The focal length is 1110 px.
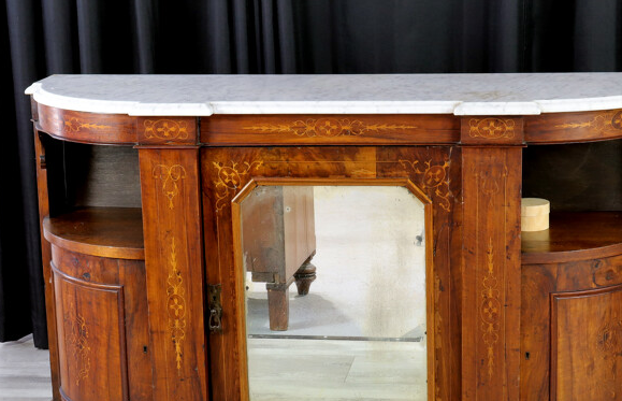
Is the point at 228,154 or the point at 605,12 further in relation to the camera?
the point at 605,12

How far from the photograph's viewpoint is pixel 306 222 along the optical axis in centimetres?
266

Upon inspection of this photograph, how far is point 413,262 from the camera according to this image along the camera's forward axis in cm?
266

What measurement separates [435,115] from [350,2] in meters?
0.96

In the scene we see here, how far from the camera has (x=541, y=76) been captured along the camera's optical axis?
297 cm

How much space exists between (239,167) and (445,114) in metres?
0.50

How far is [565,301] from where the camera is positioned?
265 centimetres

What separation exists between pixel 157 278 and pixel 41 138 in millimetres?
562

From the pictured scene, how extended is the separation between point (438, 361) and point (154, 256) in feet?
2.42

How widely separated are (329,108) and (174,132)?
0.37m

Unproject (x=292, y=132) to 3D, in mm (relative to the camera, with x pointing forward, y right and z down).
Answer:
(2616, -42, -158)

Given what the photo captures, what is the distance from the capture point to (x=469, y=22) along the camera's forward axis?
132 inches

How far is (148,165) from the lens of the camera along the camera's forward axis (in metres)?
2.67

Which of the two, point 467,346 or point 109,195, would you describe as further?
point 109,195

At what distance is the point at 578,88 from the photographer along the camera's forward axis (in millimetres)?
2702

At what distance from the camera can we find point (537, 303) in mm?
2645

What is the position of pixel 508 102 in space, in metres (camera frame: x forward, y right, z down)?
(2.51, 0.45, -0.22)

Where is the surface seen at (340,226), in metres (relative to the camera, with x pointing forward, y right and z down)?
(2.66, 0.07, 0.06)

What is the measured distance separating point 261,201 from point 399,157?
1.14 feet

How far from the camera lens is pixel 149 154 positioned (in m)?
2.66

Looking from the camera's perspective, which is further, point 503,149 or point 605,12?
point 605,12
